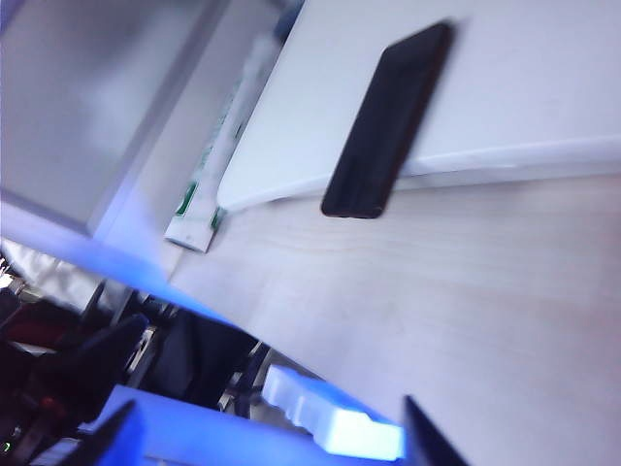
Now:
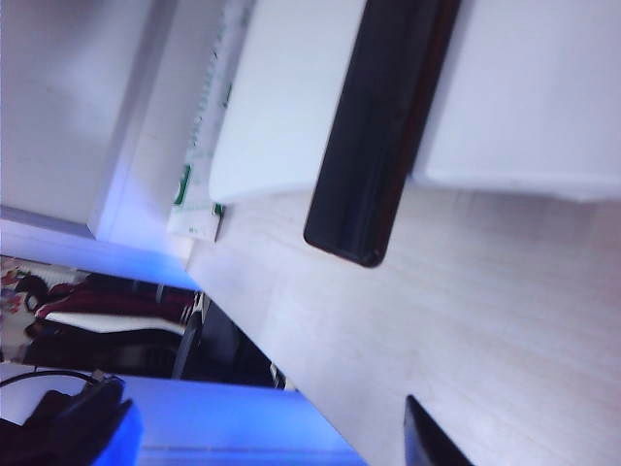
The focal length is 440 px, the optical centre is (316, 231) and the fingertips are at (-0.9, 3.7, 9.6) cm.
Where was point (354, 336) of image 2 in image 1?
[341, 303]
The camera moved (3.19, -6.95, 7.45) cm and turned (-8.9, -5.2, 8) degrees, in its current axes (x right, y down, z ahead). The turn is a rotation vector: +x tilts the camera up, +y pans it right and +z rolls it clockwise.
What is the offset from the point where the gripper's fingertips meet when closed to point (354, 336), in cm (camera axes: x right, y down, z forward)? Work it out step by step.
Same point in image 1: (341, 303)
Lens distortion: small
With the camera's turn undone = (341, 303) rotated by (8.9, 5.2, -8) degrees = (386, 228)
Parallax in y = 228 − 336 = -108 px
Pixels from centre = 228 − 231 = -3 px
Depth = (focal length × move down − pixels from centre × move ahead) / parallax = (440 × (-6.95) − (-3) × 7.45) / (-108) = (-3058 − (-22.35)) / (-108) = -3035.65 / (-108) = 28.1 cm
Right of the camera = (x − centre x) × depth / focal length = (354 − 316) × 28.1 / 440 = 2.4 cm
Down from the camera = (y − centre y) × depth / focal length = (336 − 231) × 28.1 / 440 = 6.7 cm
From the fingertips = (right, down, depth) − fingertips = (2.4, 6.7, 28.1) − (-0.9, 3.7, 9.6) = (3.3, 3.0, 18.5) cm
Would the fingertips close on that exact spot? no
